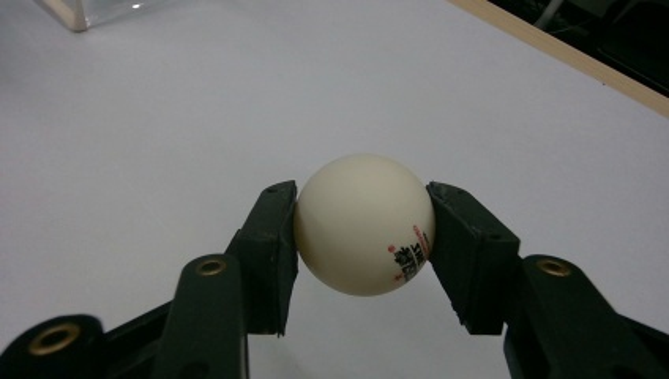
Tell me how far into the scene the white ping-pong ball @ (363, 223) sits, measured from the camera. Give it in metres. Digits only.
0.079
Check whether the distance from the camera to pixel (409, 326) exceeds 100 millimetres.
yep
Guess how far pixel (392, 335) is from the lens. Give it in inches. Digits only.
7.0
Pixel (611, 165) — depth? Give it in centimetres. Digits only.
27.2
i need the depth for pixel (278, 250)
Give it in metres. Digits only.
0.072
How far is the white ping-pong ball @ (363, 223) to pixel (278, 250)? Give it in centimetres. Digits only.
2.0
